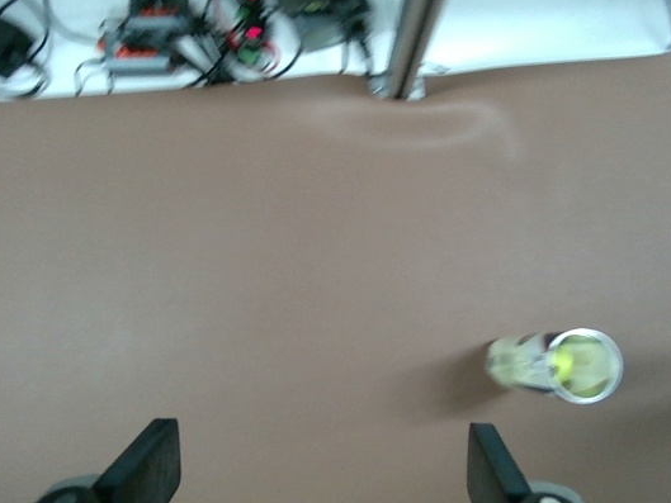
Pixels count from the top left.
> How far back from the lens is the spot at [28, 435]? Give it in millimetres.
Approximately 657 millimeters
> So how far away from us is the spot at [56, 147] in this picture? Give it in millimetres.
Approximately 732 millimeters
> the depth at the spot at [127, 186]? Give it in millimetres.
Approximately 725 millimeters
